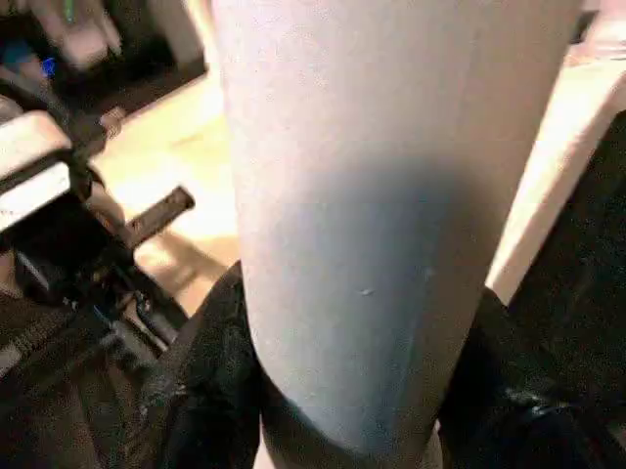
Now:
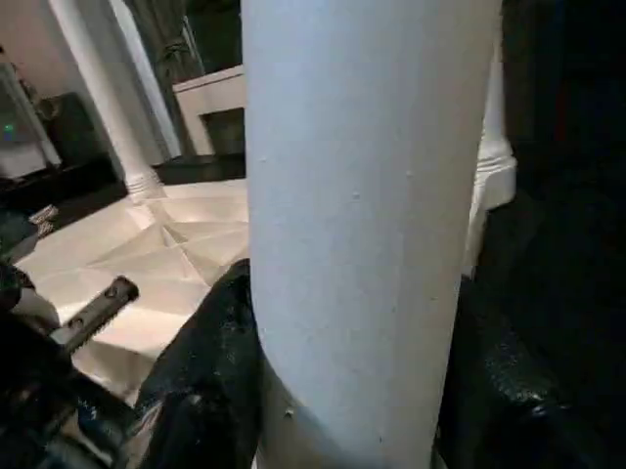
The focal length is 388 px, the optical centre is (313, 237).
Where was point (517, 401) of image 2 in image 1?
on the gripper
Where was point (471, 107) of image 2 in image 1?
on the gripper
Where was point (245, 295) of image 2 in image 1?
on the gripper
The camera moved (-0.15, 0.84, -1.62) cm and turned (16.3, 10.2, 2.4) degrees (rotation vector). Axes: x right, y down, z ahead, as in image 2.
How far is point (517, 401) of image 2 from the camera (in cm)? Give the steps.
In image 1: it moves with the camera, so can't triangulate
Depth: about 5.9 cm
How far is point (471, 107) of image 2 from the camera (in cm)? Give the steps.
In image 1: it moves with the camera, so can't triangulate
Depth: about 5.6 cm
